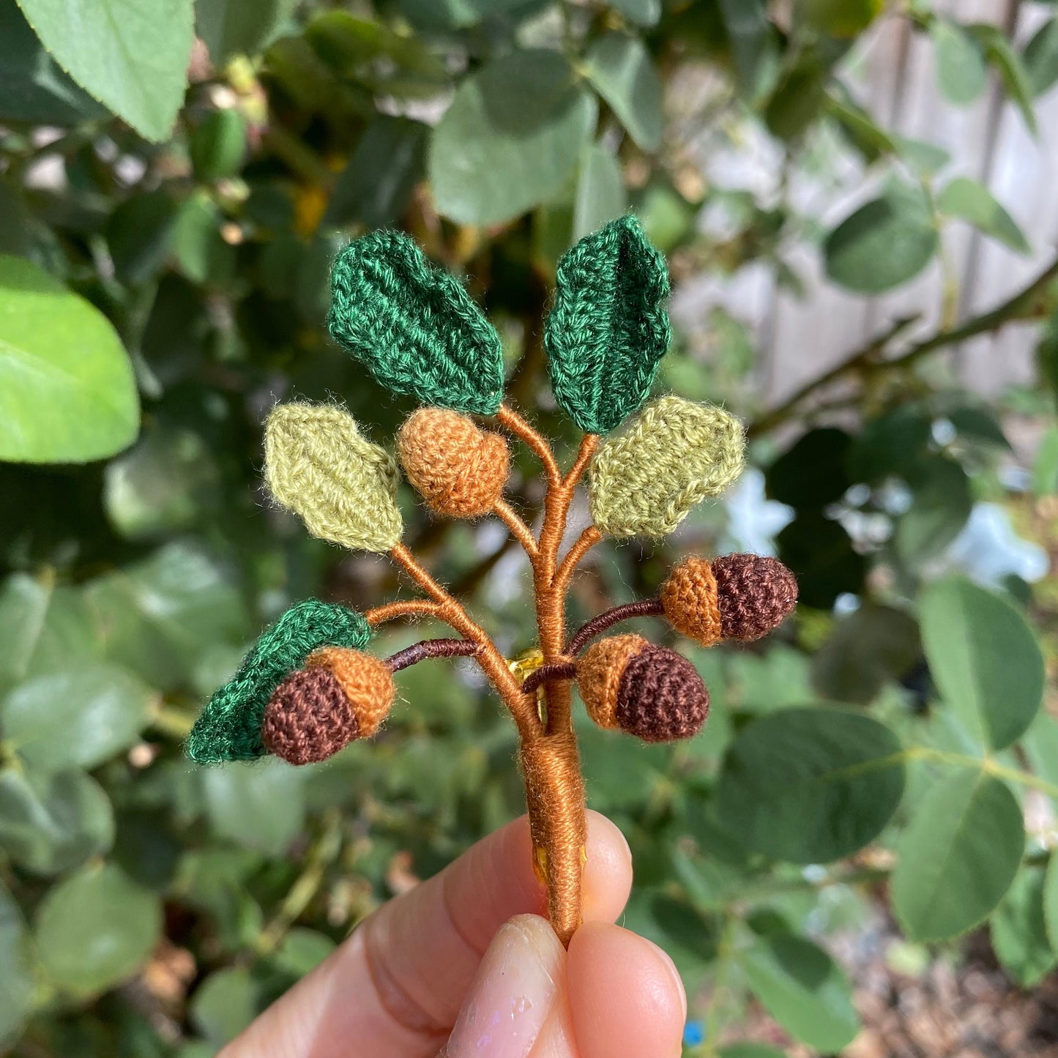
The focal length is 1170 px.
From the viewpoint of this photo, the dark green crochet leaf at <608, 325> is 0.147 meters away.
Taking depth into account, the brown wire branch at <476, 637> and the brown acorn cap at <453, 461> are 0.023 meters apart.
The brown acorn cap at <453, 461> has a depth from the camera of 0.140 meters.
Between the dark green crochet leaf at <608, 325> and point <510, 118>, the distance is 0.051 meters.
